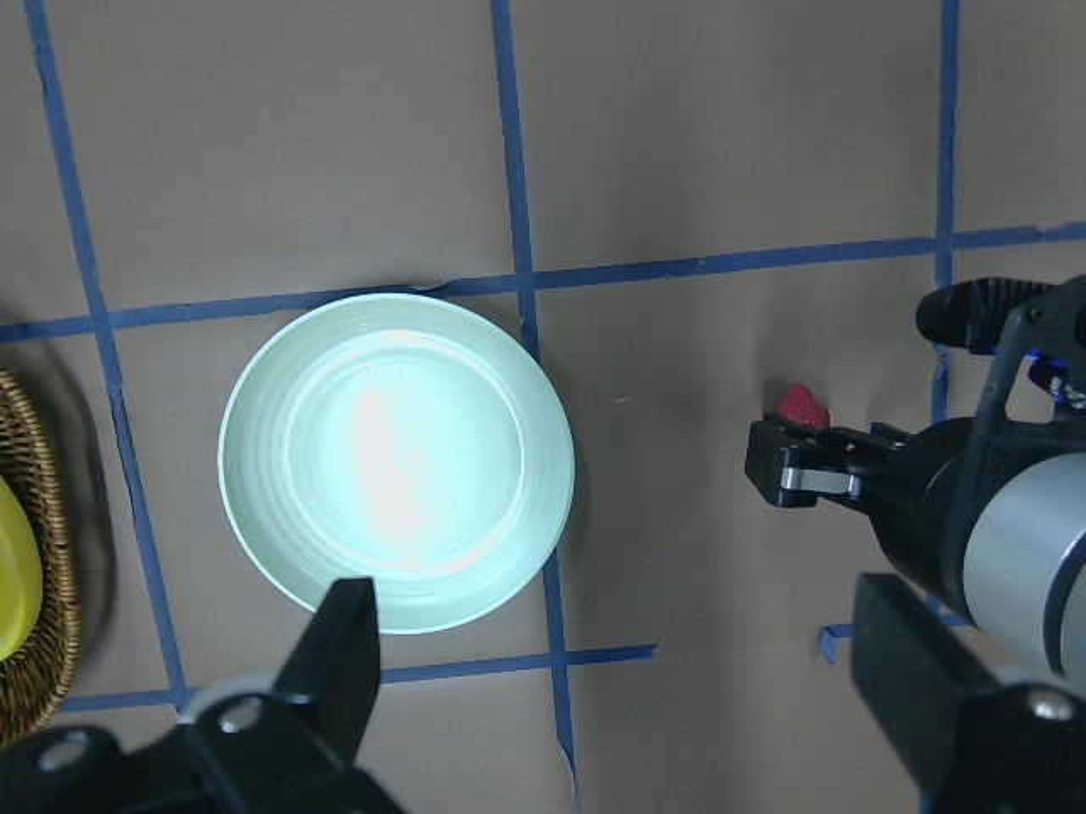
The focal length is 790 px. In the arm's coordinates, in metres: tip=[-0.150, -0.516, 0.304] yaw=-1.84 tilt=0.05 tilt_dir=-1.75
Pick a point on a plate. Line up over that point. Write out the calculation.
Plate: at (397, 445)
Where the gripper would land: (561, 365)
Offset right in the picture ~ -0.095 m
Offset up in the picture ~ -0.044 m
Picture right, in the arm's axes = (cos(yaw), sin(yaw)) = (cos(-1.84), sin(-1.84)) = (-0.266, -0.964)
Picture up, in the arm's axes = (-sin(yaw), cos(yaw)) = (0.964, -0.266)
Move = offset right * picture right + offset up * picture up = -0.095 * (-0.266, -0.964) + (-0.044) * (0.964, -0.266) = (-0.017, 0.103) m
Target = tip + move = (-0.150, -0.516) + (-0.017, 0.103) = (-0.167, -0.413) m
Distance to move = sqrt((-0.017)**2 + 0.103**2) = 0.104 m
Lined up already (within 0.02 m)? 0.104 >= 0.02, so no
